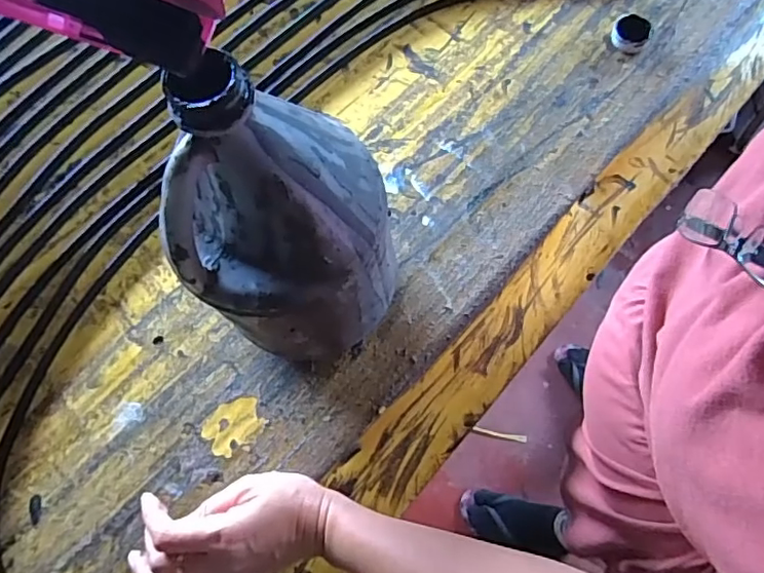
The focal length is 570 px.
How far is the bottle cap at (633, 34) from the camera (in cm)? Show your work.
Edge pixels: (610, 34), (651, 34)
Actual size ~ 4.3 cm
Size in pixels = 651 - 610 = 41 px
Depth = focal length * actual size / size in pixels = 570 * 4.3 / 41 = 59.8 cm
